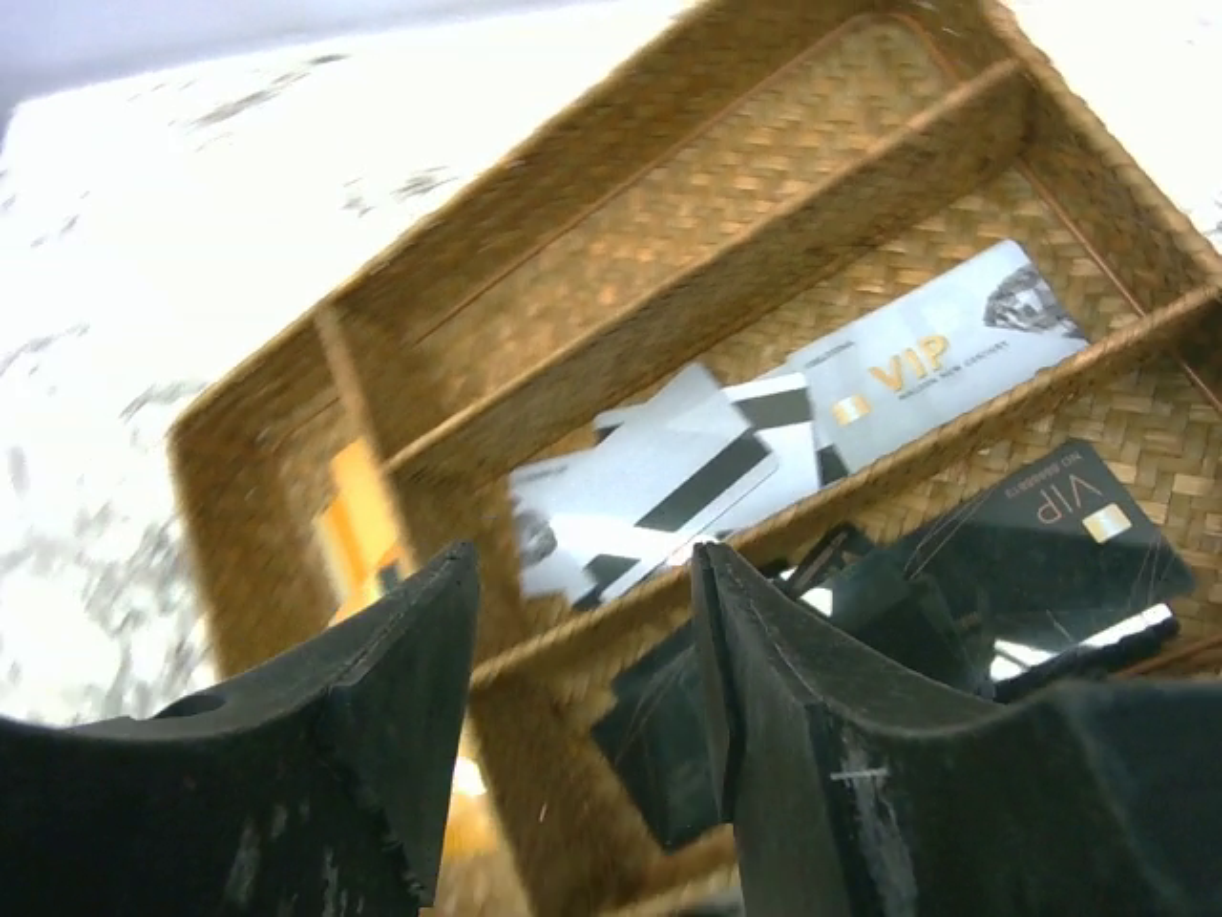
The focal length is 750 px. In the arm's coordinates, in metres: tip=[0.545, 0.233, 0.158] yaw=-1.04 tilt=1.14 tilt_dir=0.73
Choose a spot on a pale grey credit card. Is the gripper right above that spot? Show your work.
Pale grey credit card: at (969, 335)
Spot straight below the gripper: (753, 594)
Offset right in the picture ≈ 0.081 m
Offset up in the picture ≈ 0.083 m
Picture right, in the arm's axes = (cos(yaw), sin(yaw)) = (cos(-1.04), sin(-1.04)) = (0.506, -0.862)
Picture up, in the arm's axes = (-sin(yaw), cos(yaw)) = (0.862, 0.506)
Move = offset right × picture right + offset up × picture up = 0.081 × (0.506, -0.862) + 0.083 × (0.862, 0.506) = (0.113, -0.028) m
Target = tip + move = (0.545, 0.233) + (0.113, -0.028) = (0.658, 0.205) m
Length of the move = √(0.113² + (-0.028)²) = 0.116 m
Lined up (within 0.02 m)? 0.116 ≥ 0.02, so no
